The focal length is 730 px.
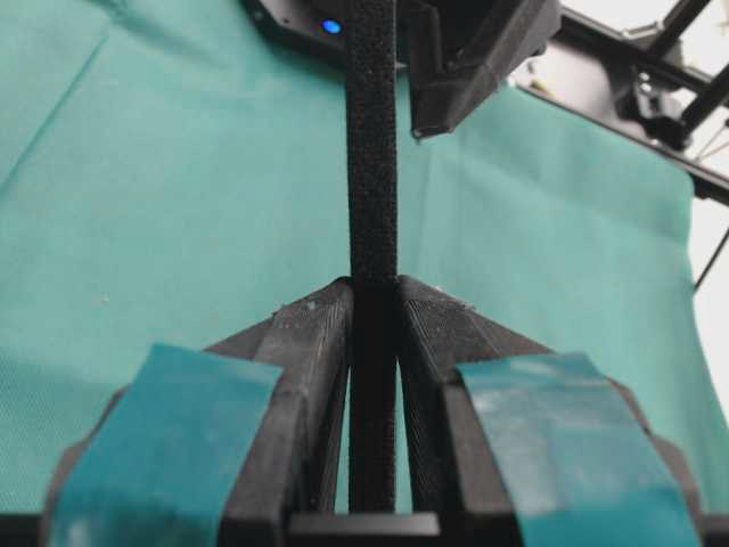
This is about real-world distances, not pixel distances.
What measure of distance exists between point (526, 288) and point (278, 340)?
15.77 inches

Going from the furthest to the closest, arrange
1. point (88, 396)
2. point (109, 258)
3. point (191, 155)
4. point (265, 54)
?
1. point (265, 54)
2. point (191, 155)
3. point (109, 258)
4. point (88, 396)

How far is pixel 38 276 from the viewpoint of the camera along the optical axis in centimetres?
35.9

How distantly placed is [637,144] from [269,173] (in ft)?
1.255

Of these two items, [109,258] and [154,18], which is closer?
[109,258]

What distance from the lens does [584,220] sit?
1.839 ft

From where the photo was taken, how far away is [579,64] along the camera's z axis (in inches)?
29.14

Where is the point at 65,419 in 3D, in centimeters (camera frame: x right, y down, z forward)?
(-12.8, 6.7, 32.2)

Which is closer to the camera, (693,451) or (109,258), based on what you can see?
(109,258)

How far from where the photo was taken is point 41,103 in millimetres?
426

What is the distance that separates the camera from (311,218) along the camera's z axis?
0.454m

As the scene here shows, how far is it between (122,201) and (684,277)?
0.423 metres

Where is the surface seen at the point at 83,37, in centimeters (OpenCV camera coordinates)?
(-17.5, -15.1, 47.1)

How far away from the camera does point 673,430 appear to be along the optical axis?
1.517 feet

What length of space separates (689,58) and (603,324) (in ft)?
1.577

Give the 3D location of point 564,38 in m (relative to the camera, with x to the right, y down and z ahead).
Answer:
(0.224, -0.243, 0.763)

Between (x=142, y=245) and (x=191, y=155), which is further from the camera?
(x=191, y=155)

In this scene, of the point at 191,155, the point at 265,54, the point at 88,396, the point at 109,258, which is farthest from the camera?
the point at 265,54

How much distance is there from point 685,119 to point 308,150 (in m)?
0.457

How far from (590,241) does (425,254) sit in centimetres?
15.4

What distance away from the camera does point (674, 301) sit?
0.544 m

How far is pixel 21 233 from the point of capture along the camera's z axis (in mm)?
370

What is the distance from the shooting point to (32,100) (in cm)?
42.4
